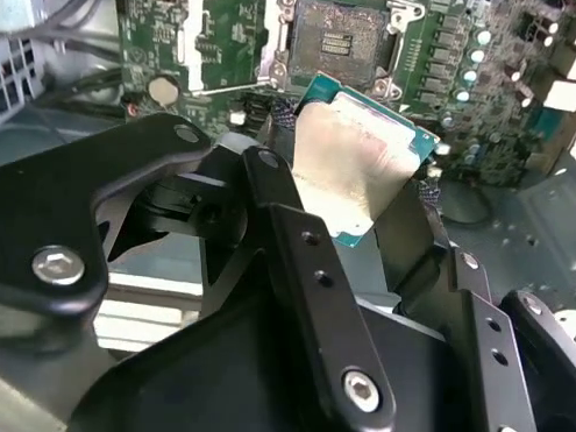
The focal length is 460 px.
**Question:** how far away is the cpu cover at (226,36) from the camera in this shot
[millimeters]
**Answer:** 301 mm.

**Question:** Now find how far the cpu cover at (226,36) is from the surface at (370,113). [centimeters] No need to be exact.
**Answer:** Roughly 20 cm in a straight line.

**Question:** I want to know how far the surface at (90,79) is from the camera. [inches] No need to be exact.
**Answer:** Approximately 13 in.

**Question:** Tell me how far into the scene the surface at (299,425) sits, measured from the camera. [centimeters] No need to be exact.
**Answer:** Roughly 6 cm from the viewpoint.

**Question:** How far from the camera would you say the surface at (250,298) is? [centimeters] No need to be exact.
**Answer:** Estimated at 8 cm.

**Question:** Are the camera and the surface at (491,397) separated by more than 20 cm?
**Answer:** no

